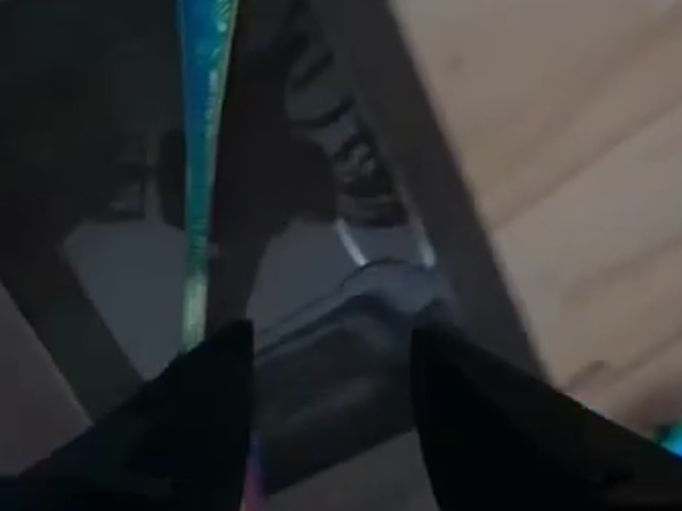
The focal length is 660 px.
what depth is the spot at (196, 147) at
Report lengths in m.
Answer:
About 0.188 meters.
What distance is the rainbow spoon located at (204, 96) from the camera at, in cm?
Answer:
About 18.2 centimeters.
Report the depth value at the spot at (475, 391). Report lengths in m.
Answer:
About 0.082 meters.
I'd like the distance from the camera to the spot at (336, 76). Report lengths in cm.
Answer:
About 19.0 centimeters.
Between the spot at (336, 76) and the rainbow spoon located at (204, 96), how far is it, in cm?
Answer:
About 3.9 centimeters.
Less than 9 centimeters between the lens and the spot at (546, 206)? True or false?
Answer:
False.
